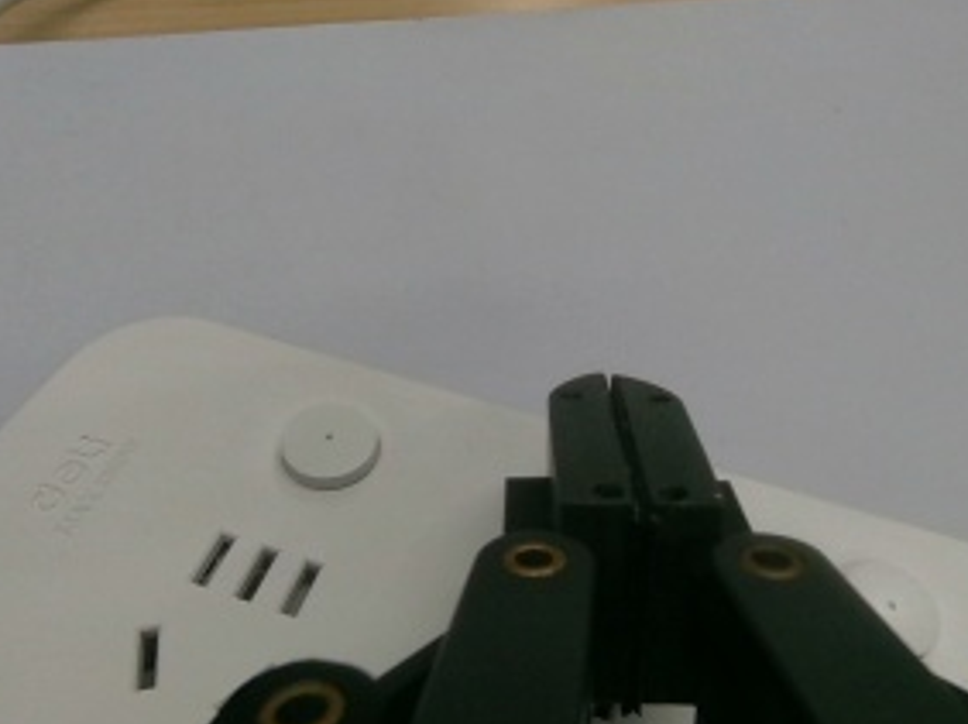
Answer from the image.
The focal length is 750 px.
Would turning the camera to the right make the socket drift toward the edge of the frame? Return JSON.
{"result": "yes"}
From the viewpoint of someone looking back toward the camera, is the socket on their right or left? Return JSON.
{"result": "right"}
